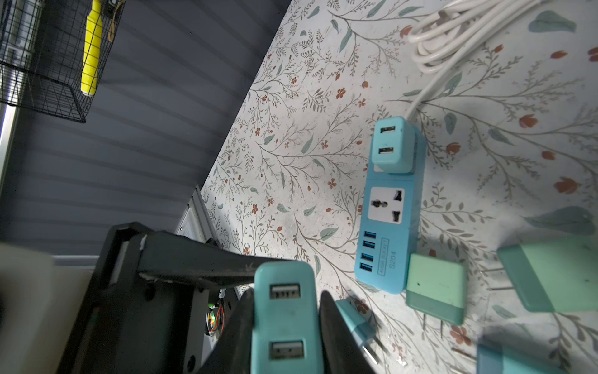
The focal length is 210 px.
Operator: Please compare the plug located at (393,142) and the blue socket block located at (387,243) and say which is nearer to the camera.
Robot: the plug
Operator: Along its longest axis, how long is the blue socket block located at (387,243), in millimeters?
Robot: 151 mm
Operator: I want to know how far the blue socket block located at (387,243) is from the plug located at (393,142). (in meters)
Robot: 0.094 m
